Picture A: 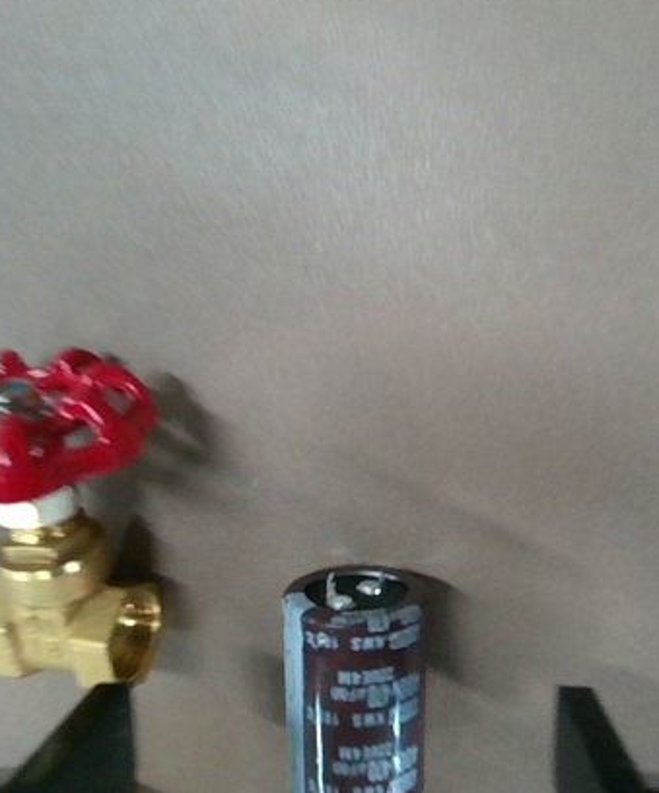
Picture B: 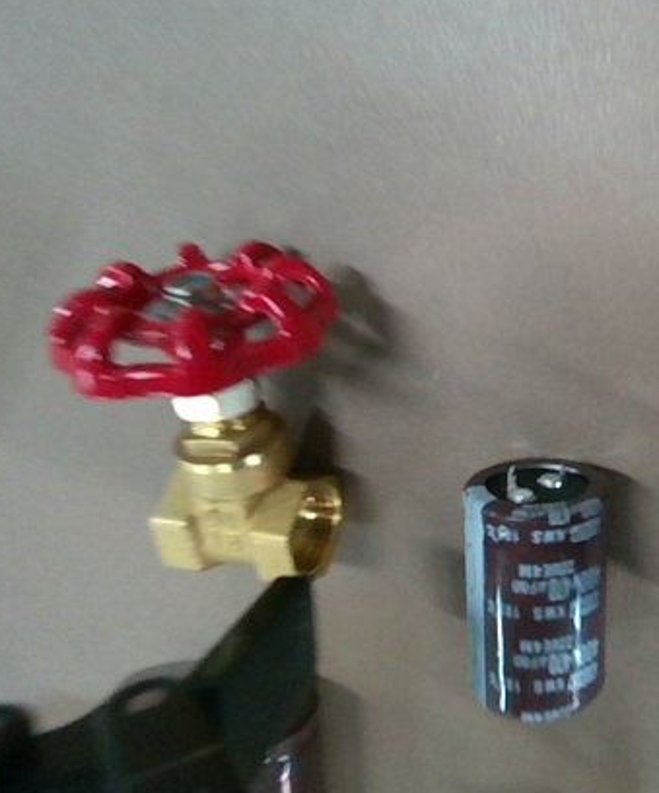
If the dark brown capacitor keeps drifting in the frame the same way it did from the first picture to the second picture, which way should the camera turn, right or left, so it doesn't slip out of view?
right

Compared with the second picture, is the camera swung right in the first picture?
yes

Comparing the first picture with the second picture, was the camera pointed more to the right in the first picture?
yes

